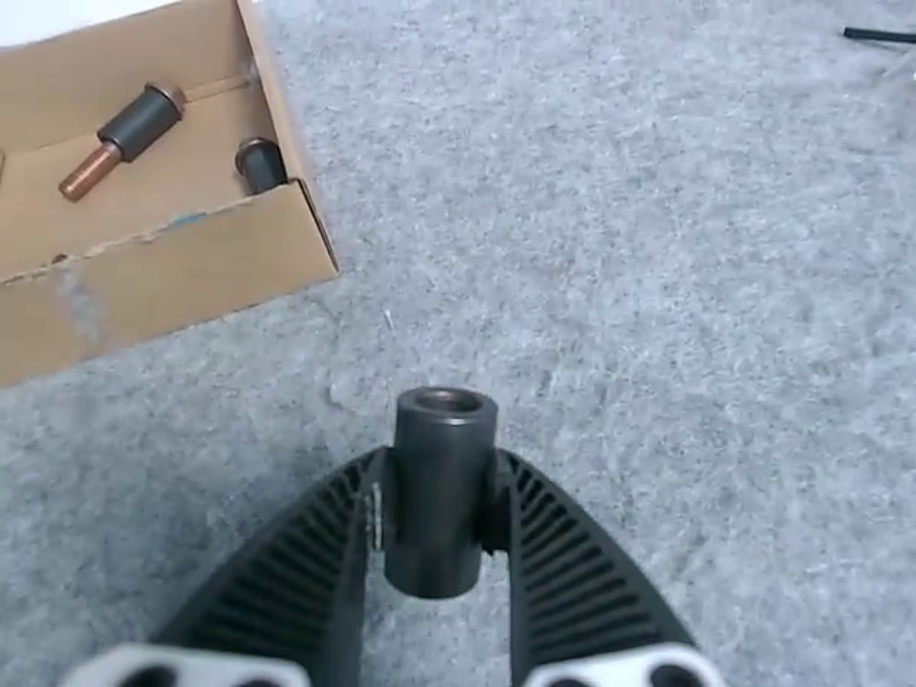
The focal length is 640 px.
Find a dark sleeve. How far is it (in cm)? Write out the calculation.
Position in the image: (437, 531)
Endpoints: (421, 598), (450, 388)
Apparent span = sqrt((450 - 421)**2 + (598 - 388)**2) = 212 px
Real span ~ 3.9 cm
Distance = focal length * real span / apparent span = 640 * 3.9 / 212 = 11.8 cm
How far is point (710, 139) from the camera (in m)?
0.275
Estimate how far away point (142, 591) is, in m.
0.192
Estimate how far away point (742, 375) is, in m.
0.210
